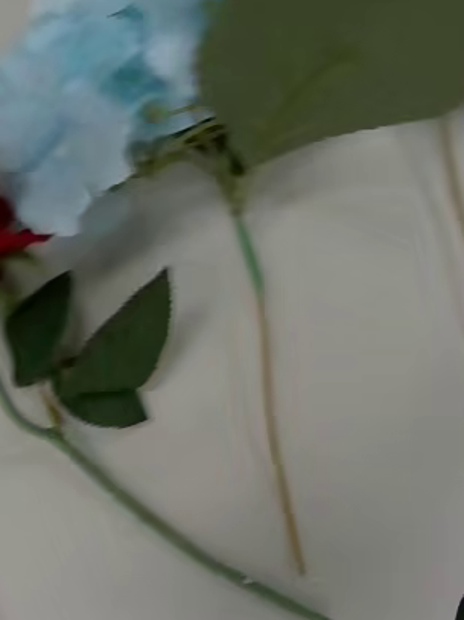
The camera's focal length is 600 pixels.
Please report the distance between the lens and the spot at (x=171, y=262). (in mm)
276 mm
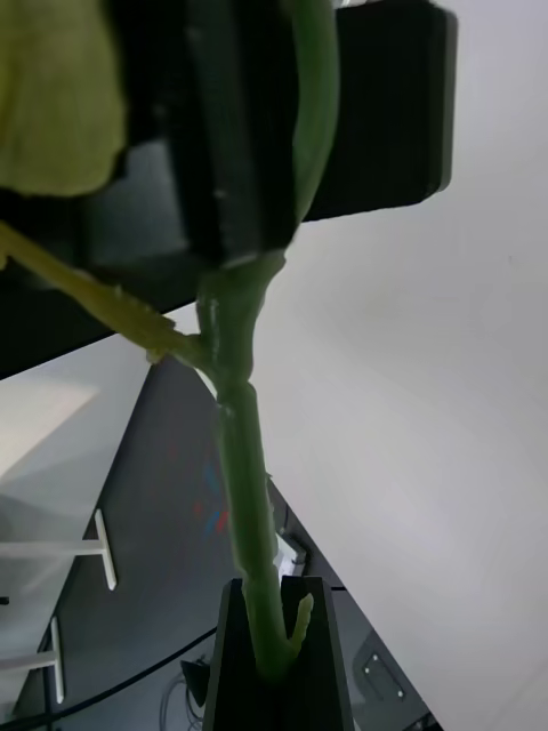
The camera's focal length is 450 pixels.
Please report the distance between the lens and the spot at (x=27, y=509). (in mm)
2736 mm
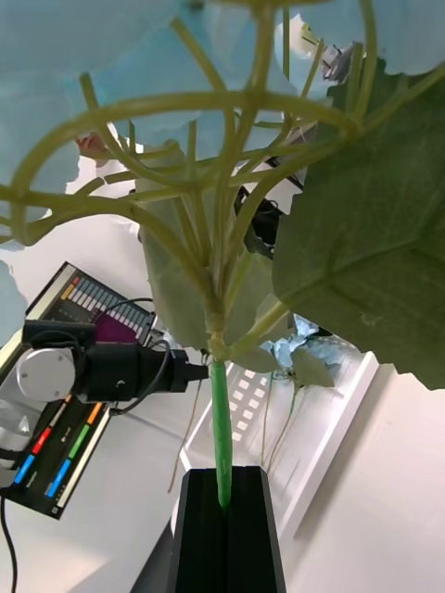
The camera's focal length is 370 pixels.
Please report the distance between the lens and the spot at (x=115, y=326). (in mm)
1983 mm
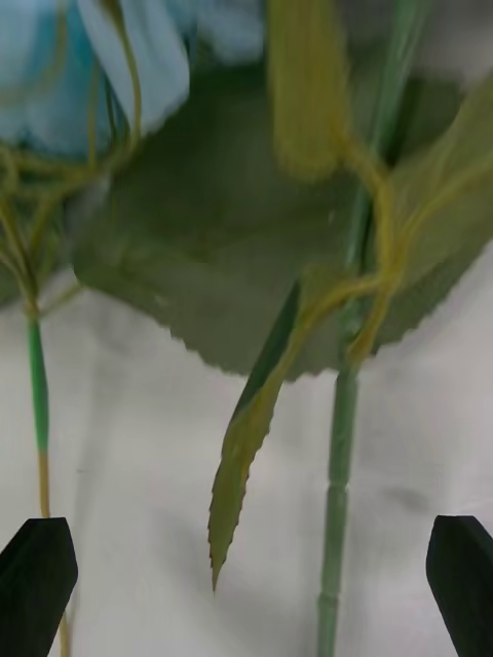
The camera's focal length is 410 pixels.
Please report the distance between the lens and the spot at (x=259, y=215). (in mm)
108 mm
